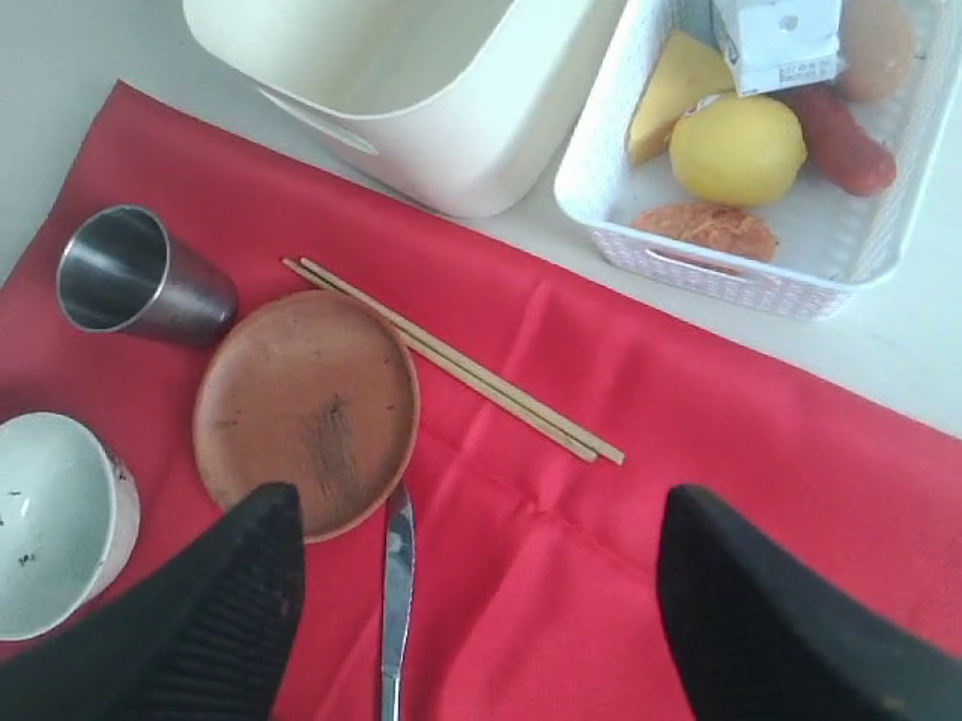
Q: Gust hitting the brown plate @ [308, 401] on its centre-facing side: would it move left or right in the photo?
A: left
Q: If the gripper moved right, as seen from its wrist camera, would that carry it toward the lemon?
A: yes
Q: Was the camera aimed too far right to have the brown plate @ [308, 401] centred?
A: yes
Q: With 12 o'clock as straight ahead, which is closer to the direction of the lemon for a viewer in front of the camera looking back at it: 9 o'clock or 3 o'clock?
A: 9 o'clock
